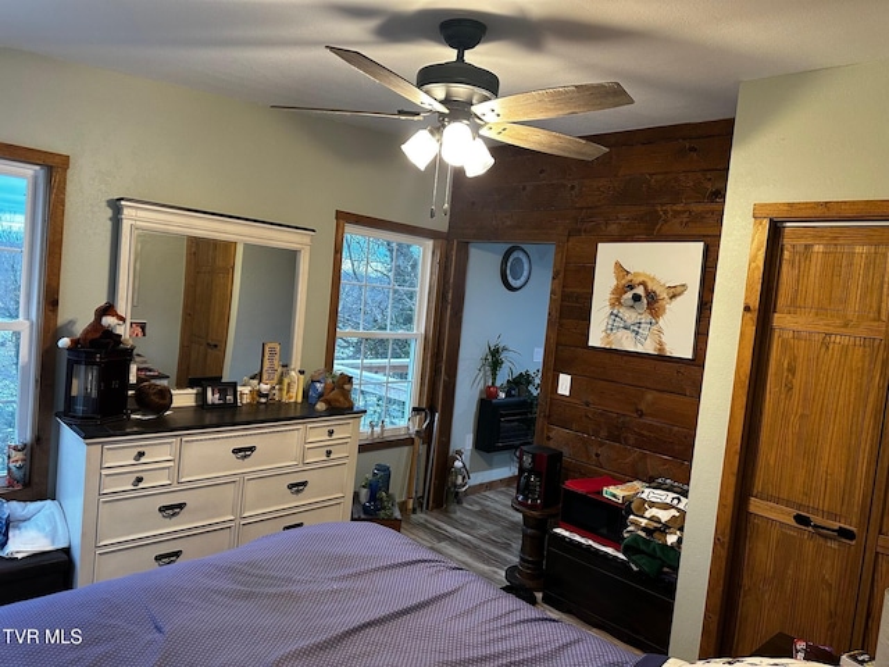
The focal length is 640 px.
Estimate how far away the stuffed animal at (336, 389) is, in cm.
370.1
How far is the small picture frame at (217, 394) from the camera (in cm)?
344.7
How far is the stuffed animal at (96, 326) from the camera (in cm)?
290.4
